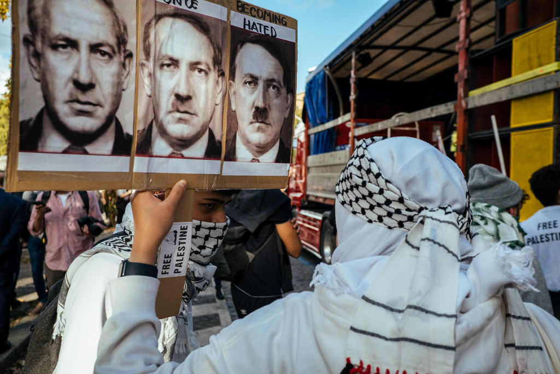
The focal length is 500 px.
Grasp planning: width of the face covering scarf @ (193, 281) in millimeters? 354
Along its longest axis, how long is the black wristband in millimeters? 61
Estimate the black and white portrait @ (260, 96)'s real width, not how big it looks in the image. Answer in millimeters. 125
Range to the face covering scarf @ (193, 281) in millimeters? 1164
Judging by the image, how wide do you think the portrait of man in suit @ (181, 86) is in millimeters? 141
Which is nearest the camera out of the black and white portrait @ (260, 96) and the black wristband? black wristband
